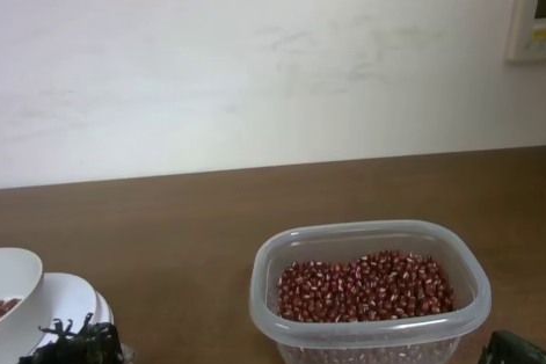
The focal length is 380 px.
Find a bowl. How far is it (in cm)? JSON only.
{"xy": [370, 351], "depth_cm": 24.2}
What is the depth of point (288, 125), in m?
0.596
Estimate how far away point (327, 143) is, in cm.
61.4
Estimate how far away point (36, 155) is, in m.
0.599
